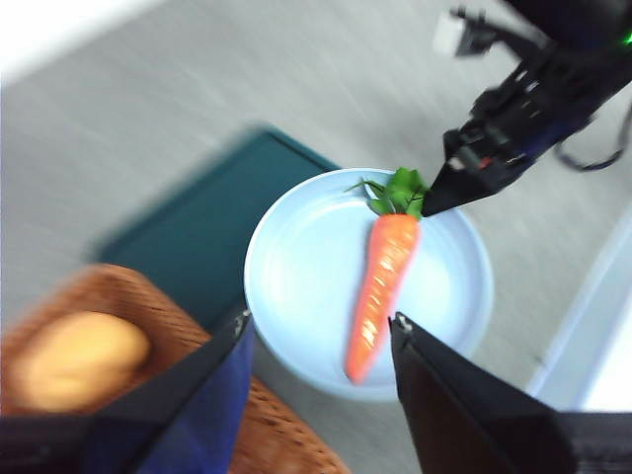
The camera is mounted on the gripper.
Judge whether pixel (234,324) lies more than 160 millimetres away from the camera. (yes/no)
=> No.
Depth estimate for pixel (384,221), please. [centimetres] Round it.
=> 38
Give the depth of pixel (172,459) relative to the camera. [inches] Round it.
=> 3
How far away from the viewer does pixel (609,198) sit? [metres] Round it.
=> 0.52
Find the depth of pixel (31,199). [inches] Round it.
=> 21
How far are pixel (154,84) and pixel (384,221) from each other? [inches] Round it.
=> 18
